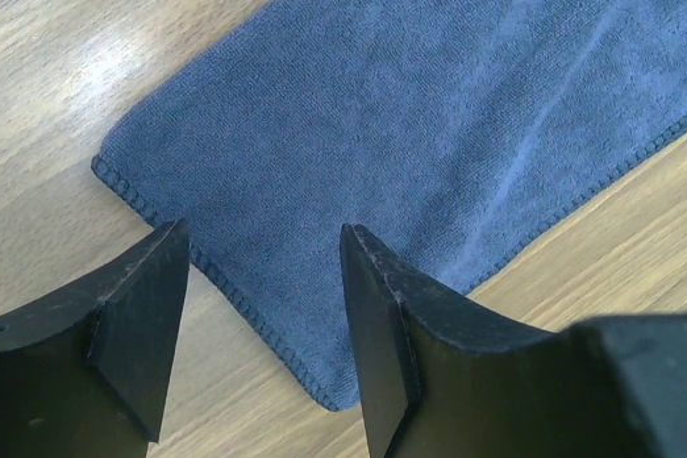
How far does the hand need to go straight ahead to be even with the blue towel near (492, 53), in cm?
7.3 cm along the approach axis.

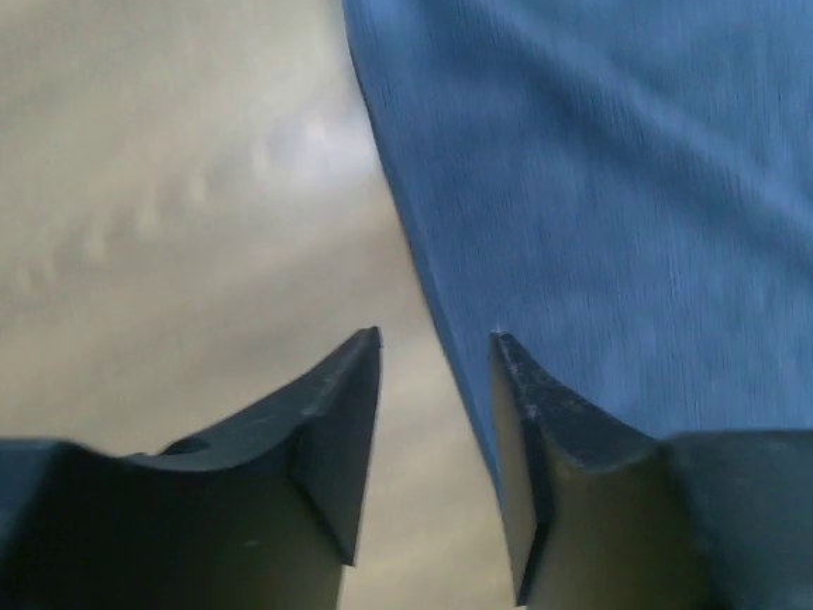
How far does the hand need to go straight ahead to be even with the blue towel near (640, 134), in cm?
8.4 cm along the approach axis.

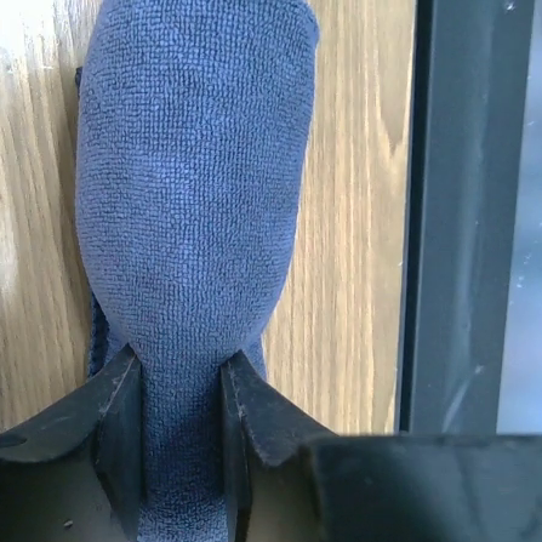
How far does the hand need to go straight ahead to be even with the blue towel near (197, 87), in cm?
2.0 cm along the approach axis.

